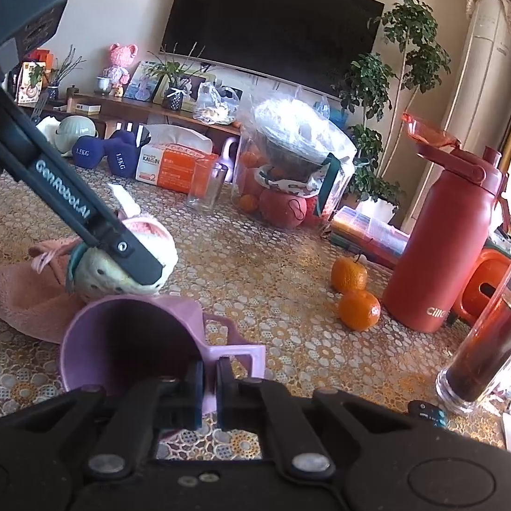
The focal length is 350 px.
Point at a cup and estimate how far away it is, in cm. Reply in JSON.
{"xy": [122, 340], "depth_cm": 16.5}
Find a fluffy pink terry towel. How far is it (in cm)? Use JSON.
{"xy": [32, 300], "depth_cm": 25.5}
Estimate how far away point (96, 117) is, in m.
1.855
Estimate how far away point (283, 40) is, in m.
1.539
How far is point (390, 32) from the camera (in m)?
1.241
